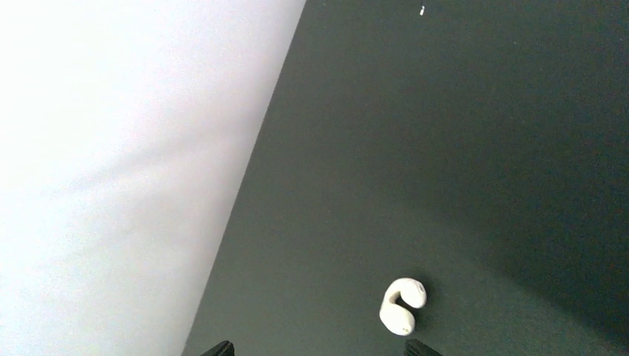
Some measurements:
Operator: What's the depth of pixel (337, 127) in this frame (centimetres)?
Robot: Approximately 25.7 cm.
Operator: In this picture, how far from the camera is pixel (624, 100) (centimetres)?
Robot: Pixel (624, 100) sits about 11.9 cm away.
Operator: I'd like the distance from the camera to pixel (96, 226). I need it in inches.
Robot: 13.9 in or so.
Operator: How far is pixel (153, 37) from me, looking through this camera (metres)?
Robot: Roughly 0.340 m.
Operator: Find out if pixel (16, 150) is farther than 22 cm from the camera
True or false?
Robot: true
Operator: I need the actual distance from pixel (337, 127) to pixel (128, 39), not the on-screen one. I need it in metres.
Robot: 0.245 m
